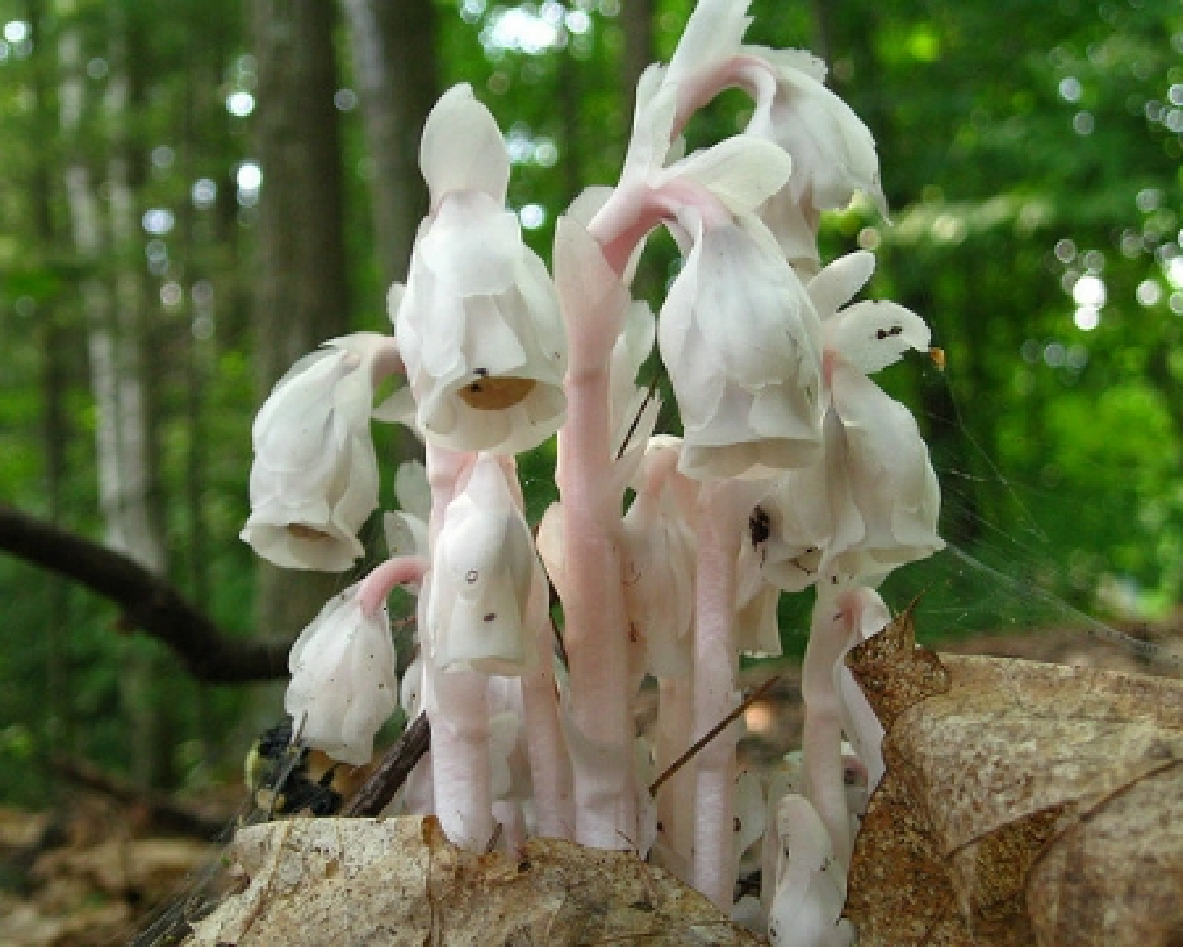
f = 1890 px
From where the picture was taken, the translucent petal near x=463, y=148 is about 28 centimeters away.
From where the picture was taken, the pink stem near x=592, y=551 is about 29 centimeters away.
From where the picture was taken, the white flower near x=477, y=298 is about 26 centimeters away.
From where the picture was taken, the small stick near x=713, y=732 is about 29 centimeters away.
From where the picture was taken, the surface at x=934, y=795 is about 26 centimeters away.
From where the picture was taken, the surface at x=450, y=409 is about 27 centimeters away.
